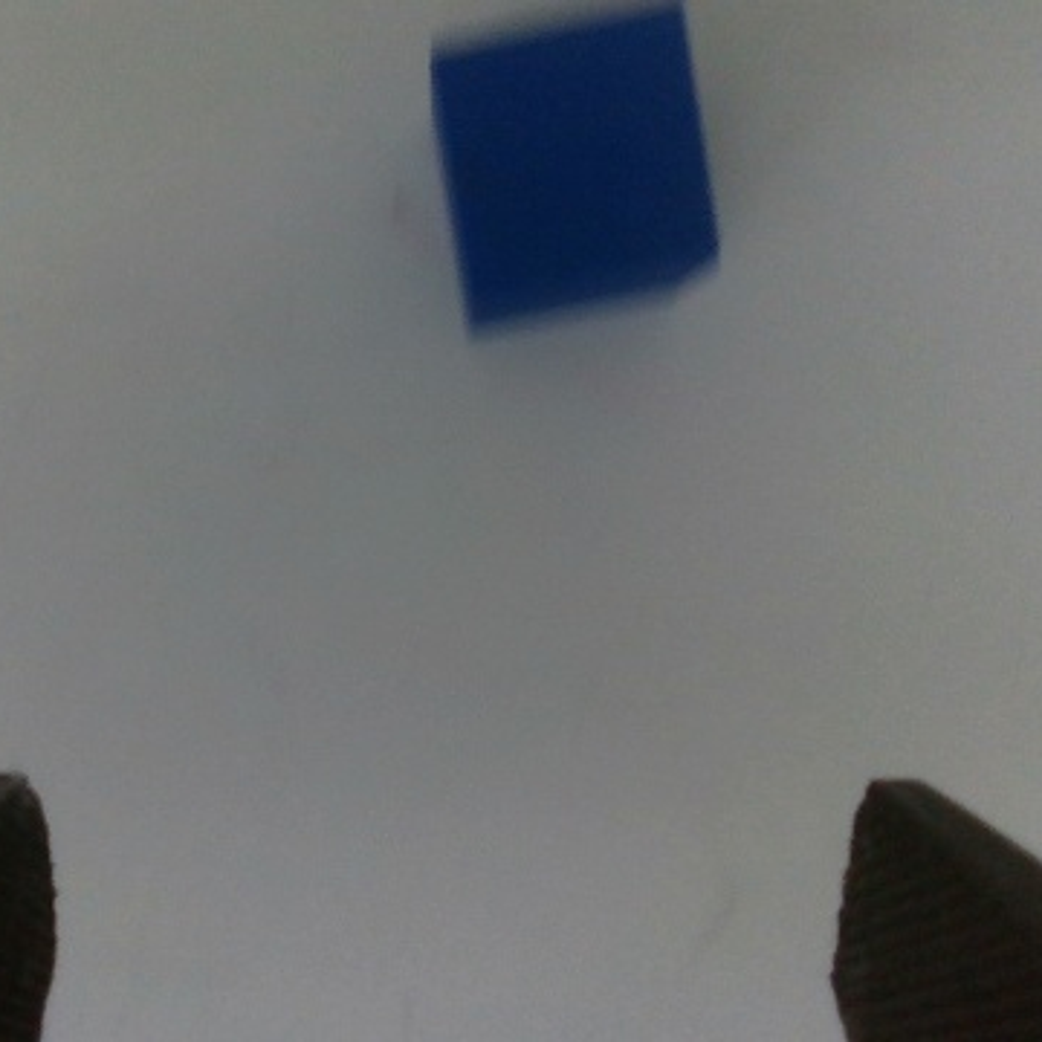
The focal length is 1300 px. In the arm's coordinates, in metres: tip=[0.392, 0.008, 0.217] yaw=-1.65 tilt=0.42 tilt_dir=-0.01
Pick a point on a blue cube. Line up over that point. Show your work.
Blue cube: pixel (565, 102)
Going straight down, the gripper lands at: (430, 718)
Offset right in the picture ≈ 0.027 m
Offset up in the picture ≈ 0.126 m
Picture right, in the arm's axes = (cos(yaw), sin(yaw)) = (cos(-1.65), sin(-1.65)) = (-0.079, -0.997)
Picture up, in the arm's axes = (-sin(yaw), cos(yaw)) = (0.997, -0.079)
Move = offset right × picture right + offset up × picture up = 0.027 × (-0.079, -0.997) + 0.126 × (0.997, -0.079) = (0.123, -0.037) m
Target = tip + move = (0.392, 0.008) + (0.123, -0.037) = (0.515, -0.029) m
Distance to move = √(0.123² + (-0.037)²) = 0.128 m
Lined up to begin with (within 0.02 m)? 0.128 ≥ 0.02, so no
